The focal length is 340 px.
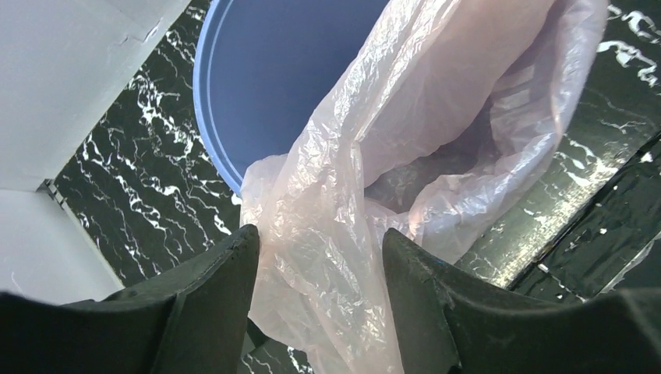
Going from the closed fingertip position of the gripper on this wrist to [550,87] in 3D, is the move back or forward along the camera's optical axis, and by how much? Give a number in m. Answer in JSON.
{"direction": "forward", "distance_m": 0.025}

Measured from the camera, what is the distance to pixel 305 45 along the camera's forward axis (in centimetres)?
32.9

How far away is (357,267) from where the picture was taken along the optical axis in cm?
13.3

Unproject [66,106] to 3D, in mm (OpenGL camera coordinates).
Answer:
(-480, 156, -619)

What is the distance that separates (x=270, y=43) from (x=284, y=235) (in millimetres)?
219

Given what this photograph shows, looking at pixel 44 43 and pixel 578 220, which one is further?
pixel 44 43

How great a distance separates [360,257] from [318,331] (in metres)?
0.040

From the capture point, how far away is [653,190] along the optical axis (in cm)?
37.7

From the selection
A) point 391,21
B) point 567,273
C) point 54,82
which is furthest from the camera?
point 54,82

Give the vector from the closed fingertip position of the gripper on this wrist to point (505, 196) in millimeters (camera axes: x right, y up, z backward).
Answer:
(95, 14, -22)

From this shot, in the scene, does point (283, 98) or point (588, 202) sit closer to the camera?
point (283, 98)

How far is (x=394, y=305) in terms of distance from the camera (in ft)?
0.403

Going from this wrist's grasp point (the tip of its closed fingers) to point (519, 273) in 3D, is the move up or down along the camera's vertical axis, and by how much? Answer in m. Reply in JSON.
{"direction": "down", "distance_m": 0.083}

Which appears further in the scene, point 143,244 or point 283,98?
point 143,244

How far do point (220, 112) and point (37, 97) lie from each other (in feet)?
1.775

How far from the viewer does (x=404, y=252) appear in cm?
11.1

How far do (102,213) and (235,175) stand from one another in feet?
1.730

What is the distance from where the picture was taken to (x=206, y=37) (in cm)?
24.6

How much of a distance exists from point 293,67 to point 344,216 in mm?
242

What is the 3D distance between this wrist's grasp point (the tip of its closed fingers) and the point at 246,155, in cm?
12.8

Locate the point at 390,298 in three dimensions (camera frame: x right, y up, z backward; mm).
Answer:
(25, -41, -128)

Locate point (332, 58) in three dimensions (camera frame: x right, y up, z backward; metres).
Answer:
(0.009, 0.144, -0.369)

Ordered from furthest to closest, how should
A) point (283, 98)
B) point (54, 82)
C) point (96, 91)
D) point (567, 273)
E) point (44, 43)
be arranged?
point (96, 91), point (54, 82), point (44, 43), point (567, 273), point (283, 98)

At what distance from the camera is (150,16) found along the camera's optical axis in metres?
0.616

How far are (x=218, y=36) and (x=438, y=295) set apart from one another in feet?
0.816

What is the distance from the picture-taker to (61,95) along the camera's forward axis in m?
0.599

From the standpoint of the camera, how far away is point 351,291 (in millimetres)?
133
